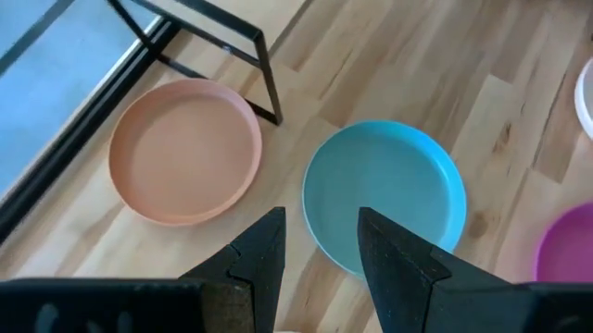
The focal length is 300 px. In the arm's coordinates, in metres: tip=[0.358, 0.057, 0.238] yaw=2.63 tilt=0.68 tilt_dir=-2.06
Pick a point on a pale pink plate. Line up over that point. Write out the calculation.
Pale pink plate: pixel (186, 146)
Where the gripper would land: (312, 254)
Gap right in the picture ≈ -0.158 m
Gap up in the picture ≈ 0.134 m
Picture right, in the arm's axes = (cos(yaw), sin(yaw)) = (cos(2.63), sin(2.63)) = (-0.872, 0.490)
Picture up, in the arm's axes = (-sin(yaw), cos(yaw)) = (-0.490, -0.872)
Move = gap right · picture right + gap up · picture up = -0.158 · (-0.872, 0.490) + 0.134 · (-0.490, -0.872) = (0.072, -0.194) m
Target = tip + move = (0.358, 0.057) + (0.072, -0.194) = (0.430, -0.137) m
Distance to move = √(0.072² + (-0.194)²) = 0.207 m
Already lined up (within 0.02 m)? 0.207 ≥ 0.02, so no
